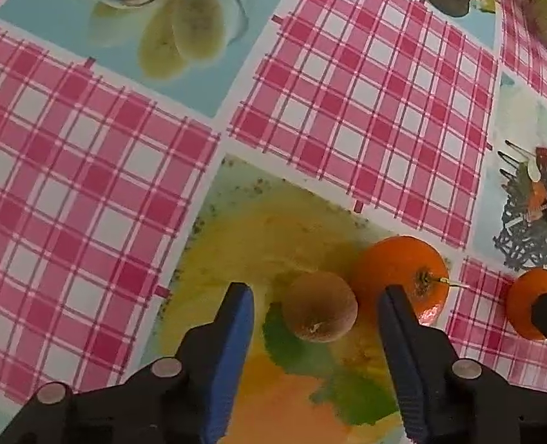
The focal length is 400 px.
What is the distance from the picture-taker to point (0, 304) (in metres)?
0.116

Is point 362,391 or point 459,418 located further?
point 362,391

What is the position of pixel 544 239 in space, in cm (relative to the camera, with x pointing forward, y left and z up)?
(19.5, -15.9, -1.3)

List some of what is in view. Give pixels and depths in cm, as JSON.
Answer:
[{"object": "kiwi", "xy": [320, 305], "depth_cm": 12.7}]

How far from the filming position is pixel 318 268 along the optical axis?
153 mm

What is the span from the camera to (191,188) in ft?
0.469

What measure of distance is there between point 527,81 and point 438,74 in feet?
0.273

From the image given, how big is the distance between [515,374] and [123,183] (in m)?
0.213

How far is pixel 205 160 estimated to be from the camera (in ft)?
0.477

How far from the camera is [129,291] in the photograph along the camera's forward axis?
13.2 centimetres

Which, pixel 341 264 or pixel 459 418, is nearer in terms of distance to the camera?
pixel 459 418

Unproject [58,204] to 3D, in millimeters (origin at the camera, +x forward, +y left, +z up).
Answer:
(128, 78, 5)

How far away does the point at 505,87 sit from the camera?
0.200 m

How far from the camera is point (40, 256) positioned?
0.124 meters

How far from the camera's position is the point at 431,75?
0.601ft

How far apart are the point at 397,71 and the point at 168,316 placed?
15.2 centimetres

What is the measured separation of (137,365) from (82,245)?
0.046m

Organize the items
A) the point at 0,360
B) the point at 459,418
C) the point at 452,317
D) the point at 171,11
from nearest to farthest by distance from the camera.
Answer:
1. the point at 459,418
2. the point at 0,360
3. the point at 171,11
4. the point at 452,317
